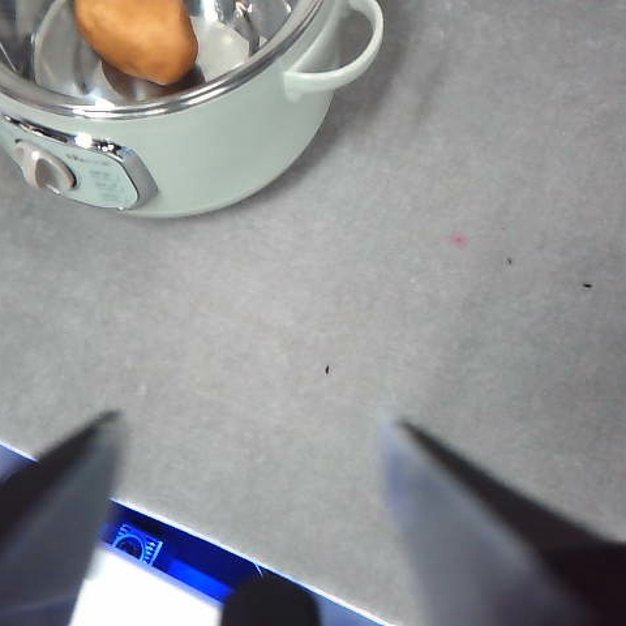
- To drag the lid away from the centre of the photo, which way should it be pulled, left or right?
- left
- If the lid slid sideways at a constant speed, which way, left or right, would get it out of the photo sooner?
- left
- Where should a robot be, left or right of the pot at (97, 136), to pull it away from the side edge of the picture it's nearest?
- right
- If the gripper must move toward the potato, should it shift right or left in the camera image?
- left
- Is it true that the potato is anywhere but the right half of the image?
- yes
